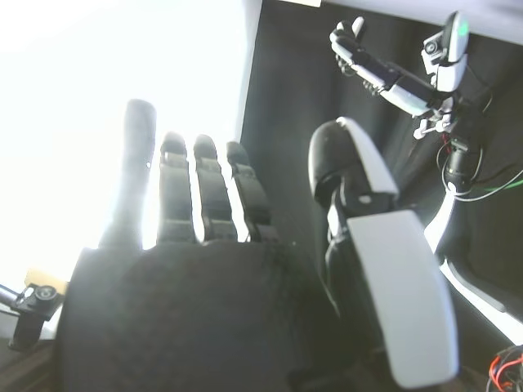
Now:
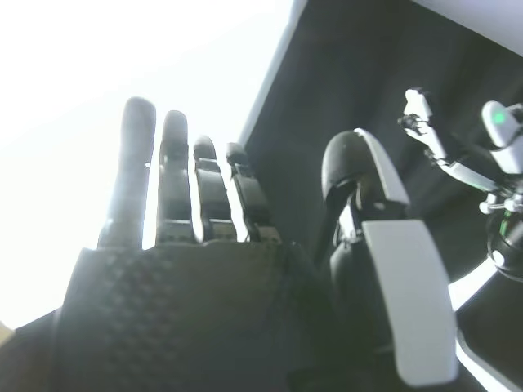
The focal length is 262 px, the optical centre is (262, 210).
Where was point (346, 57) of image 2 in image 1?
[307, 58]
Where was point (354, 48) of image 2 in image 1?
[312, 49]
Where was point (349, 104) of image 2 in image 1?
[319, 95]
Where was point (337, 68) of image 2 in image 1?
[302, 68]
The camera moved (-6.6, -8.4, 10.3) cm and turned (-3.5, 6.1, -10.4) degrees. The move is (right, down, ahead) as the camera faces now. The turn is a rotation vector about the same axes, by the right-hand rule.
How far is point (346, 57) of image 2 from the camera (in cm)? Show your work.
Same point in image 1: (307, 58)
Lens distortion: small
With the camera's turn undone = (307, 58) rotated by (3.5, -6.1, 10.4) degrees = (308, 47)
Parallax in x = 308 - 346 = -38 px
Pixels from centre = 308 - 262 = 46 px
Depth = (focal length * move right - pixels from centre * move ahead) / parallax = (262 * (-6.6) - 46 * 10.3) / (-38) = (-1729.2 - 473.8) / (-38) = -2203 / (-38) = 58.0 cm
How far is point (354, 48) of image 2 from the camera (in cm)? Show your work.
Same point in image 1: (312, 49)
Lens distortion: too large to triangulate
Depth ≈ 57.5 cm
